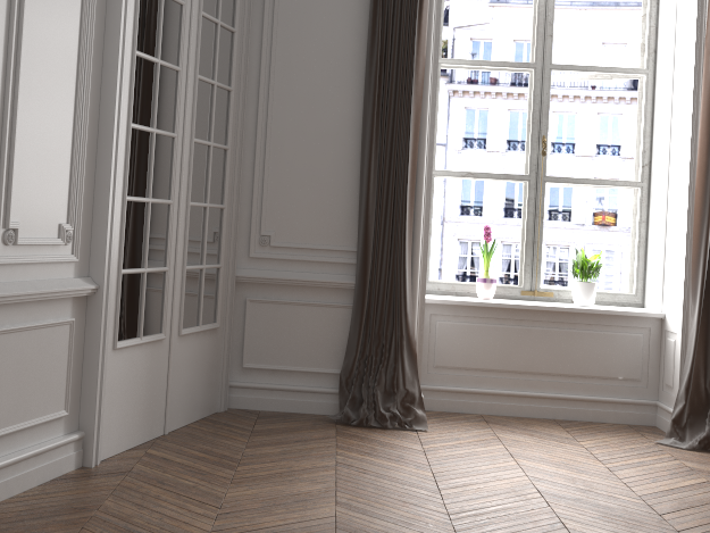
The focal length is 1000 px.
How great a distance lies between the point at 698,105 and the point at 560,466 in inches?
91.1

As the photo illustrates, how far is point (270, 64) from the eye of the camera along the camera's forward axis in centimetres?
585

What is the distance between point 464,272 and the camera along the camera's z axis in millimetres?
9501

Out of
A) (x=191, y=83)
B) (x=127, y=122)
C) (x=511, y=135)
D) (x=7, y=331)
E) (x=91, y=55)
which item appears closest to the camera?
(x=7, y=331)

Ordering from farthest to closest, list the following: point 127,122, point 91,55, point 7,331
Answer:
point 127,122, point 91,55, point 7,331

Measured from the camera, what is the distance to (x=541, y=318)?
6.31 m

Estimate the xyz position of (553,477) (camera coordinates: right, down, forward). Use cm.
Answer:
(91, 97, 480)

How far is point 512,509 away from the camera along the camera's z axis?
4200mm

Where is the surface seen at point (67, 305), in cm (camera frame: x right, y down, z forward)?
(-121, 16, 418)

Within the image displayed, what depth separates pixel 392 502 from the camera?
4.16 meters

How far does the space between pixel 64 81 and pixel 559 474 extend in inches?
114

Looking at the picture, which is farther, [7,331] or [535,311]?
[535,311]

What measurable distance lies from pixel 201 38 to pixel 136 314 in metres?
1.51

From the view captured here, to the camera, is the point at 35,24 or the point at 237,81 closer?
the point at 35,24

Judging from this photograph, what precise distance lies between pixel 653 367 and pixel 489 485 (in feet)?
7.18

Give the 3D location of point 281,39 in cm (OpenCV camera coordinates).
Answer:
(-44, -135, 586)

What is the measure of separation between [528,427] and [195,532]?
113 inches

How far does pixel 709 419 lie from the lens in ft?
18.8

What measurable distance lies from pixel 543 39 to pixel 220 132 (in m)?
2.35

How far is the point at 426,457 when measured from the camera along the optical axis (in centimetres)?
504

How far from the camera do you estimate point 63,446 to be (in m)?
4.18

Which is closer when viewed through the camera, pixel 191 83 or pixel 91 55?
pixel 91 55

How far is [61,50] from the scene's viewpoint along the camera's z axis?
156 inches
